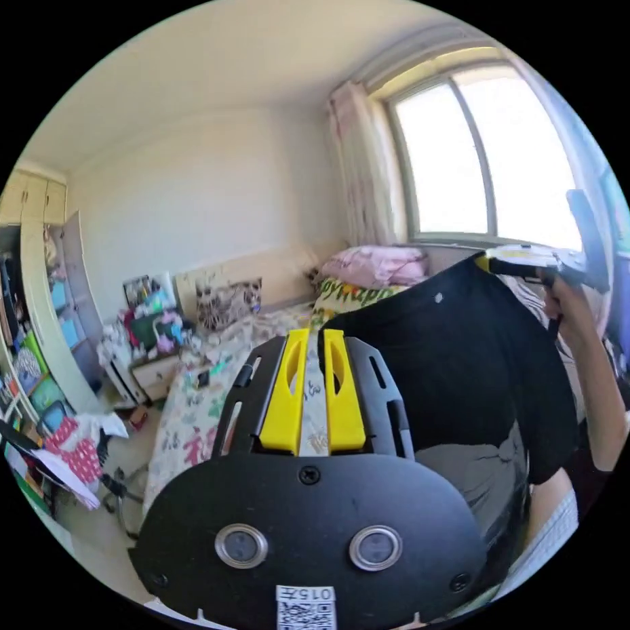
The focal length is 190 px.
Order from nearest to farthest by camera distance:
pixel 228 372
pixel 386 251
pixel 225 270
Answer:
pixel 228 372, pixel 386 251, pixel 225 270

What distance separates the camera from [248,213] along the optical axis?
2099 millimetres

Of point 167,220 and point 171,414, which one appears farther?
point 167,220

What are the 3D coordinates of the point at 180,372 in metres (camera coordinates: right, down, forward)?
(-1.103, 0.457, 1.284)

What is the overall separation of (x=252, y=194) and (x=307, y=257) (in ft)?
3.55

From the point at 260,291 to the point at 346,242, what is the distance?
4.410 ft

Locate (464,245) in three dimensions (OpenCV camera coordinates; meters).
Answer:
(1.276, -0.612, 1.282)

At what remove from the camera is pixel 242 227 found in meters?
2.12

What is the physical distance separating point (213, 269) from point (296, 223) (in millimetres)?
1191

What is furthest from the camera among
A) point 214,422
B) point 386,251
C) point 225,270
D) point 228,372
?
point 225,270

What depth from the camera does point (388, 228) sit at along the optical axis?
73.78 inches

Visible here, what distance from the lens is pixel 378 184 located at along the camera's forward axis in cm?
172.5

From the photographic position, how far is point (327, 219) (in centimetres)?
245.7

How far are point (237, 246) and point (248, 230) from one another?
247mm

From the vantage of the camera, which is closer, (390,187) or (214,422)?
(214,422)

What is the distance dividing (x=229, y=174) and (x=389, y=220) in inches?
78.98

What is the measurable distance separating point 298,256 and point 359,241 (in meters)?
0.81

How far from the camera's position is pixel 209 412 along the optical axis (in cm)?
89.8

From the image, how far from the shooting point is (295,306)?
90.74 inches

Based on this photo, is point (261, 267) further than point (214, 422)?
Yes

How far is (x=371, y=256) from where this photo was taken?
1.63 meters

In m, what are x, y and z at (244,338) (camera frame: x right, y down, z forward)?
(-0.633, 0.208, 1.631)

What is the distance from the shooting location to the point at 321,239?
2502mm
